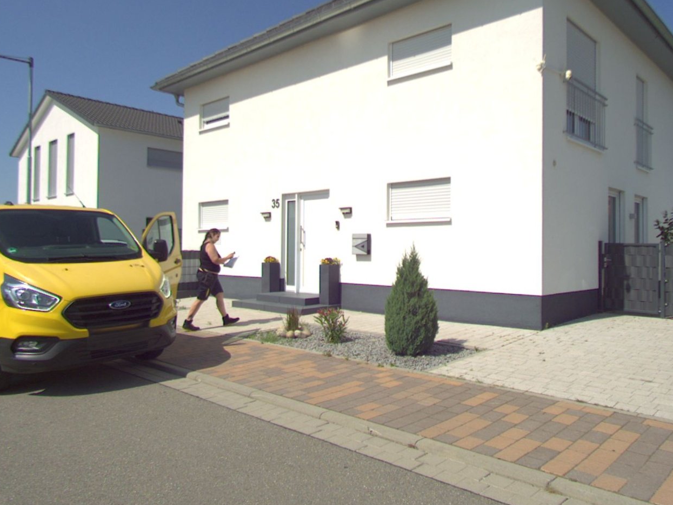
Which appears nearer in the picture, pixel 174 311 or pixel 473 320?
pixel 174 311

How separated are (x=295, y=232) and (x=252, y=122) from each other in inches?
116

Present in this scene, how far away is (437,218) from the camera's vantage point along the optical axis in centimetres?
955

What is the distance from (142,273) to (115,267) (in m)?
0.29

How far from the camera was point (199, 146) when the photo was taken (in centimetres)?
1492

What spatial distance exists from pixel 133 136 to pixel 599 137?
53.5 feet

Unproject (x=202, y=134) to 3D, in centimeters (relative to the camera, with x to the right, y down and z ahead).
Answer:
(-364, -314, 1480)

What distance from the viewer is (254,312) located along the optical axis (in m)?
11.1

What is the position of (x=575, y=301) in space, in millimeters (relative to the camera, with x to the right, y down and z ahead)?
(3995, 797, 8892)

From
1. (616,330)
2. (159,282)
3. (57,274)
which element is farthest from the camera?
(616,330)

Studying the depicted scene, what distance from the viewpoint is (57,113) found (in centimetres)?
2218

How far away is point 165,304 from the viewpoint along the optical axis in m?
6.20

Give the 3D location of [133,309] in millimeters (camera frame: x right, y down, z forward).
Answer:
(-2172, 589, 5878)

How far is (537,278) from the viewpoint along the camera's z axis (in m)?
8.11

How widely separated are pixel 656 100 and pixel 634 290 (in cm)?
589

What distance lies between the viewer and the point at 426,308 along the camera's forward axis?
6.72 m

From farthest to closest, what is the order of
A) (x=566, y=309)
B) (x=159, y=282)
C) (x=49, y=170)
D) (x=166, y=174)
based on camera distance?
(x=49, y=170), (x=166, y=174), (x=566, y=309), (x=159, y=282)

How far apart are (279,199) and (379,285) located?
351 cm

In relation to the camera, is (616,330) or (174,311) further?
(616,330)

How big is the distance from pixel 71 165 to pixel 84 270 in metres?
17.5

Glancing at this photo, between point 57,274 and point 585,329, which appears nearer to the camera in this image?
point 57,274

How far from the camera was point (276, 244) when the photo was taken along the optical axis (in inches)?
493

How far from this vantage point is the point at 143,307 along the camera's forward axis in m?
5.96
